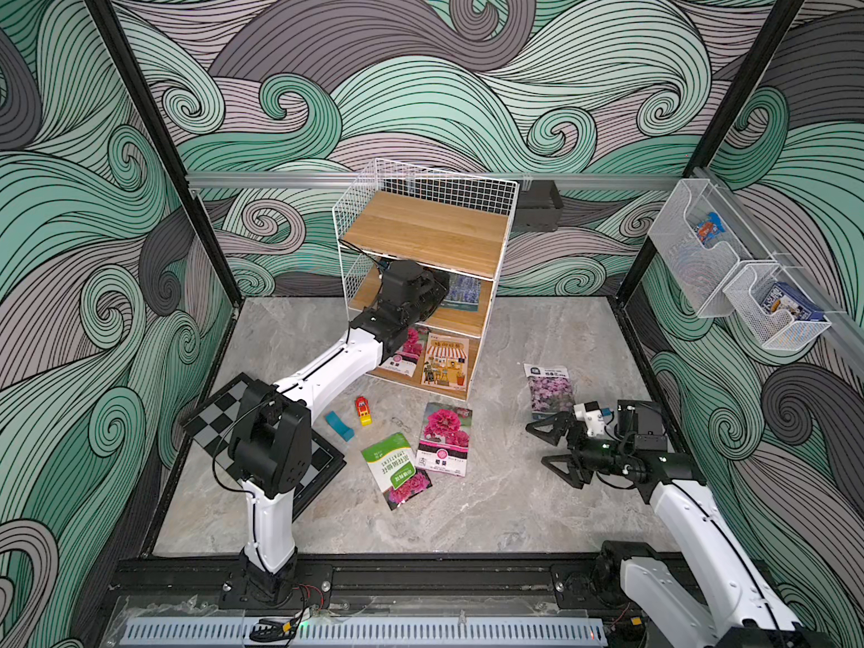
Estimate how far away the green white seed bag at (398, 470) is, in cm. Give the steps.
Edge pixels: (376, 480), (419, 459)
True size: about 10.3 cm
Apparent size = sqrt((419 - 376)^2 + (480 - 459)^2) = 48 px
Focal length: about 410 px
Depth = focal length * true size / apparent size = 410 * 10.3 / 48 = 88.0 cm
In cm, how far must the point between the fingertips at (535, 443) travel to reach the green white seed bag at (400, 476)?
29.4
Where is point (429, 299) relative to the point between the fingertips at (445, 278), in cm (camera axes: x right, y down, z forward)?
-3.8, 5.4, -10.1
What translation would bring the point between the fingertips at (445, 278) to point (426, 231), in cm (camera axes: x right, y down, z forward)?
-4.3, -8.0, -8.0
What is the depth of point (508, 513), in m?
0.840
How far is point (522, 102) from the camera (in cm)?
85.2
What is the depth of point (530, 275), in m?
1.226
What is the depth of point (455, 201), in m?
0.836
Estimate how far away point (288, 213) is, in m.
1.071
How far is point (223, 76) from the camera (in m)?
0.818
